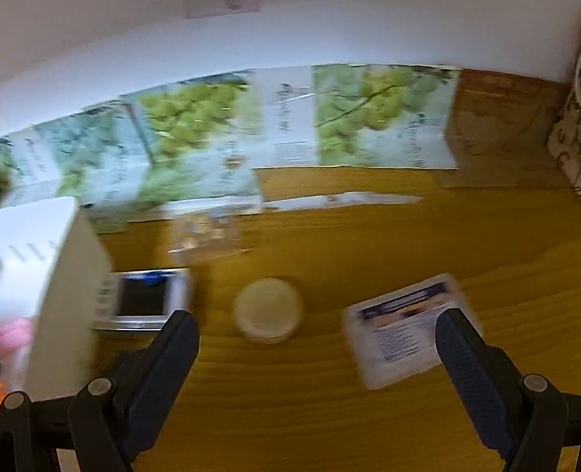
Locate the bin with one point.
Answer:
[9,272]

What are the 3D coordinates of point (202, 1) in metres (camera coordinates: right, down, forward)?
(-0.087, -0.214, 0.254)

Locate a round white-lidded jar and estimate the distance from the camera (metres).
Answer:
[268,308], 0.255 metres

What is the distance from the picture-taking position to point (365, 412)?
0.212 metres

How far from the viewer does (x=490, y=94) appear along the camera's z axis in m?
0.318

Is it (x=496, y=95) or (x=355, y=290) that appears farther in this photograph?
(x=496, y=95)

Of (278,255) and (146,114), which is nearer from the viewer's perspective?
(278,255)

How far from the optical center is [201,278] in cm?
29.4

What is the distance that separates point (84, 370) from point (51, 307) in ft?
0.214

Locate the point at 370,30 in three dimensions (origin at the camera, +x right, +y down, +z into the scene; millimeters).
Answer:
(73, -195, 275)

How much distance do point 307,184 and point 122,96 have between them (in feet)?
0.760

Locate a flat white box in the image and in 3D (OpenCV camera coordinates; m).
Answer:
(401, 328), at (0.073, 0.062, 0.213)

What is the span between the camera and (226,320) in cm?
26.7

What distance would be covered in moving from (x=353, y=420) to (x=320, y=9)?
13.38 inches

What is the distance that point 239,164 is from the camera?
15.01 inches

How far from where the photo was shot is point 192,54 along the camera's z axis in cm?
29.6

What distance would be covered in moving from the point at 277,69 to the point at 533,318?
1.099 feet

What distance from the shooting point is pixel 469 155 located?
352mm

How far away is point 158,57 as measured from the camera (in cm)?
29.5

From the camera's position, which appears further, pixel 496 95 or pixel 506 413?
pixel 496 95

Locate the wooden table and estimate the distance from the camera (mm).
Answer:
(313, 438), 205 mm
